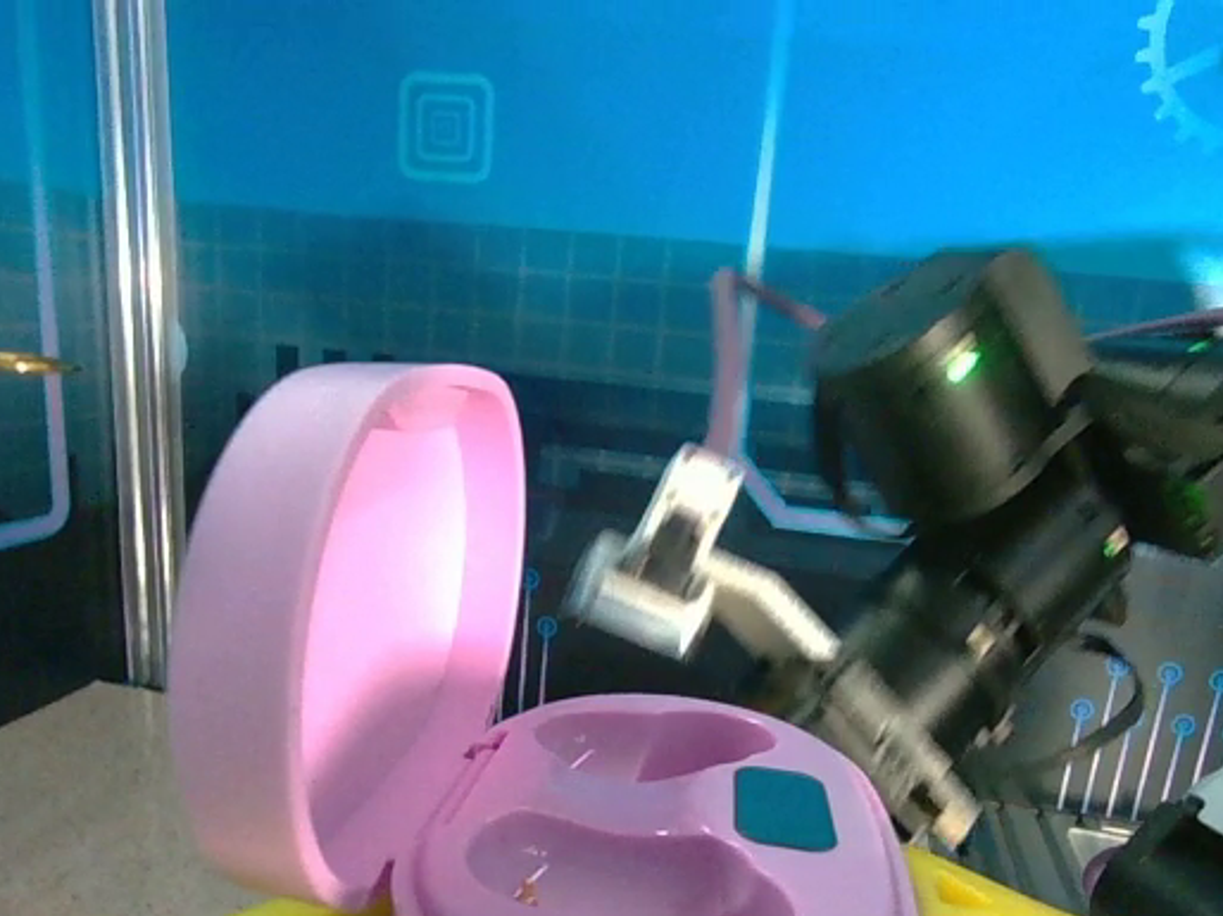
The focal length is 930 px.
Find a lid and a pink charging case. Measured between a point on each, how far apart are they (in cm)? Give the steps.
Lid: at (348, 595), depth ≈ 8.4 cm
Pink charging case: at (655, 910), depth ≈ 7.1 cm
Gap across the image ≈ 3.6 cm
Depth gap = 8.4 - 7.1 = 1.3 cm
Straight-line distance = √(gap across the image² + depth gap²) = √(3.6² + 1.3²) = 3.8 cm
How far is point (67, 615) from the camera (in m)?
0.764
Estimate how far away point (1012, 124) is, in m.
0.622
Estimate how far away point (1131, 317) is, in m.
0.635
